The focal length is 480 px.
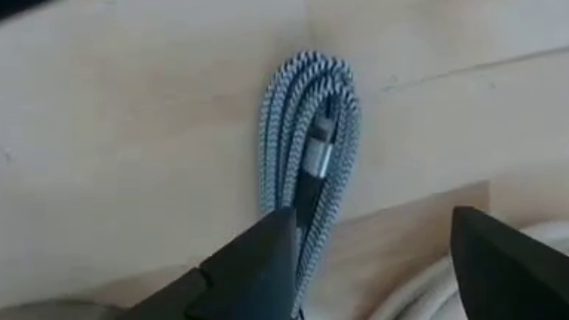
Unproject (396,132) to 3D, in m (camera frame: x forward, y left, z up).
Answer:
(0.159, -0.038, 0.009)

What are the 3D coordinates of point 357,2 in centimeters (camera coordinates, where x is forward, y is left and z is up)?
(14.1, -2.2, 4.7)

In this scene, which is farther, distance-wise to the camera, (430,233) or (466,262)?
(430,233)

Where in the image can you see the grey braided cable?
[308, 151]

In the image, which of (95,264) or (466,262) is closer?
(466,262)

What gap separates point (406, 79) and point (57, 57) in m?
0.102

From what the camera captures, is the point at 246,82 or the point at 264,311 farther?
the point at 246,82

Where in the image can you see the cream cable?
(420, 307)

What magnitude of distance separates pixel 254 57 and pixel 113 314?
96 millimetres

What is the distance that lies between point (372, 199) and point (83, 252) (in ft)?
0.314

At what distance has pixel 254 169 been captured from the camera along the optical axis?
6.16 inches

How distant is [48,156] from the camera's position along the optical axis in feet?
0.478

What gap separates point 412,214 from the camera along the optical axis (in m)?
0.172

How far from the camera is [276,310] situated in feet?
0.276

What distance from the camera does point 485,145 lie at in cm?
16.6

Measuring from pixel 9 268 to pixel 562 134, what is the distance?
193 mm

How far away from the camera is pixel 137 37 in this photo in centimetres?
13.7

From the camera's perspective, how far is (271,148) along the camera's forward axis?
14.8 centimetres

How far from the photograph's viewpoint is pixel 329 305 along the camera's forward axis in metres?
0.182
